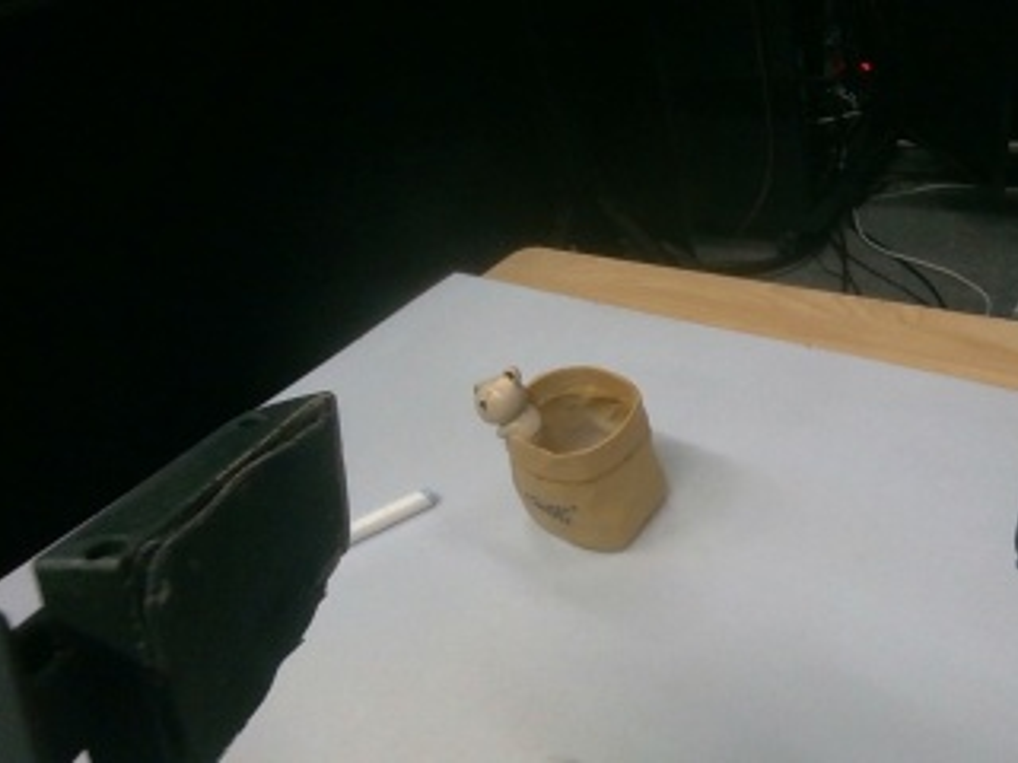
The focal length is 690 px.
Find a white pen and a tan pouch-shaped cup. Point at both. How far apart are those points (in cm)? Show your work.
White pen: at (421, 500), depth ≈ 43.5 cm
Tan pouch-shaped cup: at (590, 478), depth ≈ 34.3 cm
Offset in the image plane ≈ 11.2 cm
Depth offset = 43.5 - 34.3 = 9.2 cm
Total distance = sqrt(offset in the image plane^2 + depth offset^2) = sqrt(11.2^2 + 9.2^2) = 14.5 cm
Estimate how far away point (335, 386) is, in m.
0.596
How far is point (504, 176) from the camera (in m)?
1.452
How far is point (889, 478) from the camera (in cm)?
37.1
